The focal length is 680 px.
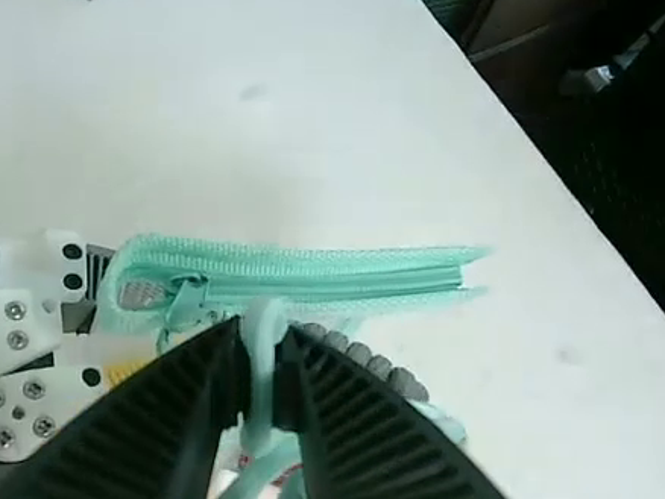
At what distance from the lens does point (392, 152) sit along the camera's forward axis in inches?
19.49

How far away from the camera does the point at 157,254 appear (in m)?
0.17

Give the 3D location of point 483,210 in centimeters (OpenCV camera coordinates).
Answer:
(10.8, -2.9, 49.7)

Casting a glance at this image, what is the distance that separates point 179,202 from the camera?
42.1cm

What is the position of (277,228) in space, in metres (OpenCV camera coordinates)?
(-0.035, -0.014, 0.436)

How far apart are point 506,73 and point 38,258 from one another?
4.487ft

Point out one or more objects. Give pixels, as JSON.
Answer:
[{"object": "pouch", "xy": [295, 272]}]

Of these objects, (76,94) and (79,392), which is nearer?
(79,392)

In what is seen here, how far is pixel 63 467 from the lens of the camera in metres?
0.09

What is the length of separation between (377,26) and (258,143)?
16.5 centimetres

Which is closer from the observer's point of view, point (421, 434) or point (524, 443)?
point (421, 434)

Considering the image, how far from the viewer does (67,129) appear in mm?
418

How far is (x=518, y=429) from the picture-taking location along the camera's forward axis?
426 mm

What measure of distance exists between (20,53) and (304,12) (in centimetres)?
21.5

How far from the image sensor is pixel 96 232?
0.40 meters

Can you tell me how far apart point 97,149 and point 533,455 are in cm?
32.4

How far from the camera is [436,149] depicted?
510 mm

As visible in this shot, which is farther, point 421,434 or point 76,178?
point 76,178
